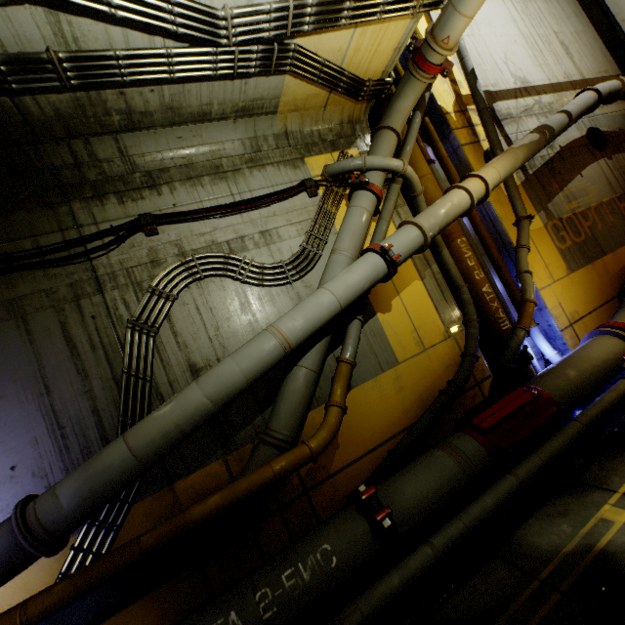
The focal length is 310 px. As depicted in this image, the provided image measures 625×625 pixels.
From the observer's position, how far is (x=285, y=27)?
4.29m

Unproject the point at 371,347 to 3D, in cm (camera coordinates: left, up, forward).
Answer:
(-109, -64, 575)

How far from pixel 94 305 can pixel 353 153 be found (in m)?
5.67

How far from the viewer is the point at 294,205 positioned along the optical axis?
5992 mm

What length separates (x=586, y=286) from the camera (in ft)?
26.1

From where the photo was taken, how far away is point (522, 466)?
13.7ft

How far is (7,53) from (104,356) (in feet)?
11.9

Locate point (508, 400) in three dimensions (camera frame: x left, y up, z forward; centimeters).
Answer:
(-318, -144, 507)

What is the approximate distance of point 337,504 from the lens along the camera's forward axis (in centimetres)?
492

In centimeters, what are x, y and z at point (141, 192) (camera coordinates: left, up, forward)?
(284, 198, 518)

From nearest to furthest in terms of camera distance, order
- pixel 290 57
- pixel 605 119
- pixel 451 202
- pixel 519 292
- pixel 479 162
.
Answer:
pixel 290 57
pixel 451 202
pixel 519 292
pixel 479 162
pixel 605 119

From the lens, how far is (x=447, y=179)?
771 centimetres

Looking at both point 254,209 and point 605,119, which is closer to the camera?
point 254,209

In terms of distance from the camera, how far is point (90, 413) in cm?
426

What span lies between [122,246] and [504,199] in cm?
850

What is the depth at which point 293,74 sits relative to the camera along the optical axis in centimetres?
521

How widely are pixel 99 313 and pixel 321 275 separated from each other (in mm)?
3409

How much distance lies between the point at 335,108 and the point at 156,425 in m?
6.53

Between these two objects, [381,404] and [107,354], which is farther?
[381,404]

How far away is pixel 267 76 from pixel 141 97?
195cm

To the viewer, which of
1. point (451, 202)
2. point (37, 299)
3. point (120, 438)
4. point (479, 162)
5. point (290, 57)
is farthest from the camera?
point (479, 162)

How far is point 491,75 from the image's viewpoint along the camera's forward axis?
352 inches

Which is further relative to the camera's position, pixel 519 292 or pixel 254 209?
pixel 519 292
